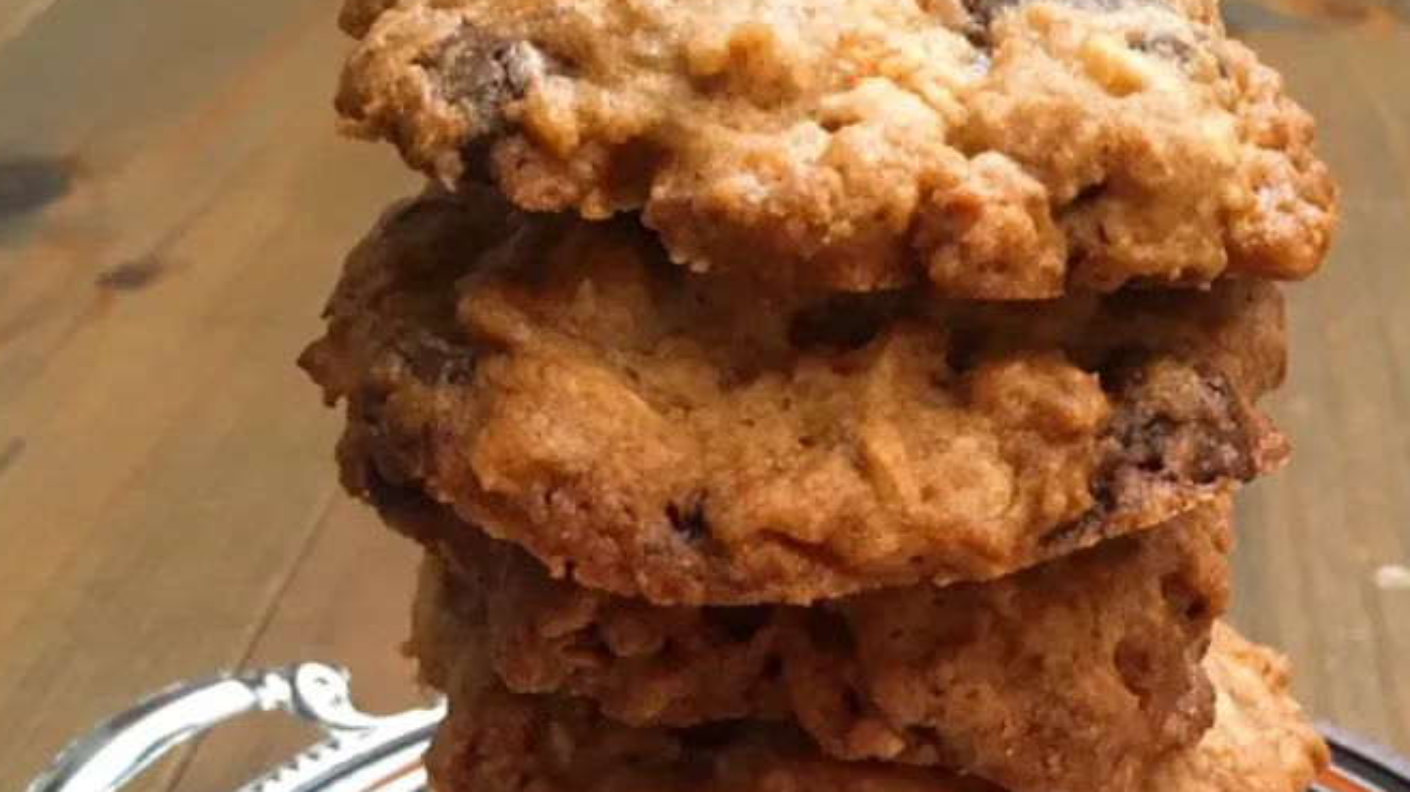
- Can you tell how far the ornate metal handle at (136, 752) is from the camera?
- Roughly 394 millimeters.
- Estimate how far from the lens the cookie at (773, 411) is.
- 268 millimeters, roughly.
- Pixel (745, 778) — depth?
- Somewhere near 287 millimeters.
